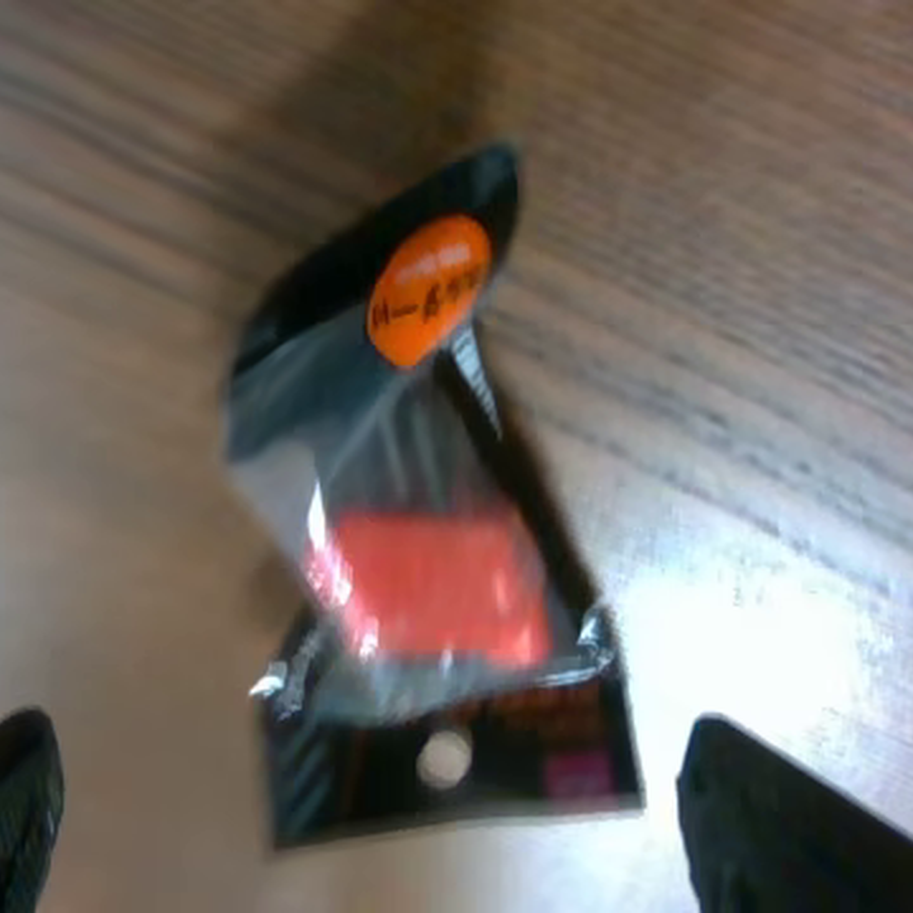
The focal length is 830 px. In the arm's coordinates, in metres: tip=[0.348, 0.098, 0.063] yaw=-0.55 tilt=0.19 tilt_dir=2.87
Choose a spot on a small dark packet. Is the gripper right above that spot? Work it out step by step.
Small dark packet: at (434, 518)
Where the gripper would land: (426, 517)
Offset right in the picture ≈ 0.002 m
Offset up in the picture ≈ -0.001 m
Picture right, in the arm's axes = (cos(yaw), sin(yaw)) = (cos(-0.55), sin(-0.55)) = (0.853, -0.523)
Picture up, in the arm's axes = (-sin(yaw), cos(yaw)) = (0.523, 0.853)
Move = offset right * picture right + offset up * picture up = 0.002 * (0.853, -0.523) + (-0.001) * (0.523, 0.853) = (0.001, -0.002) m
New position = tip + move = (0.348, 0.098) + (0.001, -0.002) = (0.349, 0.096) m
Distance to move = sqrt(0.001^2 + (-0.002)^2) = 0.002 m
Lined up (within 0.02 m)? 0.002 < 0.02, so yes
